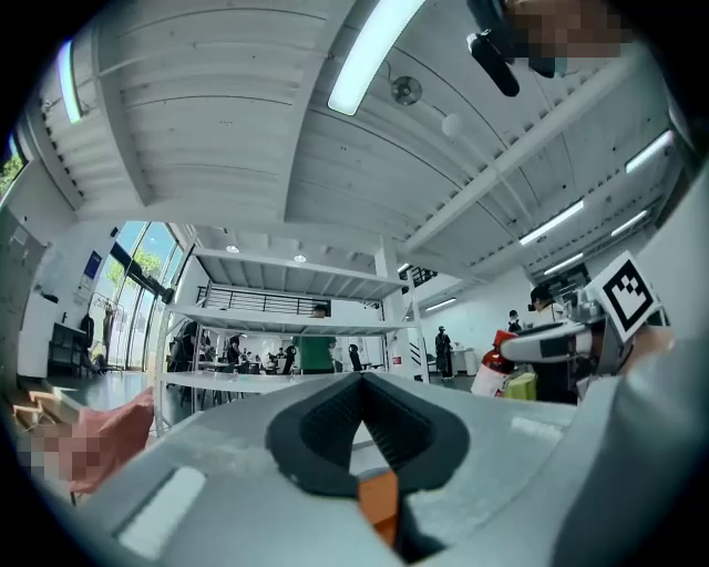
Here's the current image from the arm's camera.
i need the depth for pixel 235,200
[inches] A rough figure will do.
61
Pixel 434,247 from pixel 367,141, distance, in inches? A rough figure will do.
81
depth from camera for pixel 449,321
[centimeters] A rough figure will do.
473
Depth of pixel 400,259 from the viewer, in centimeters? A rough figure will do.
254
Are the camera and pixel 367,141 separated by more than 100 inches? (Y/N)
N.
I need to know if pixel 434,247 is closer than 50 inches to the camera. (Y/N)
N.
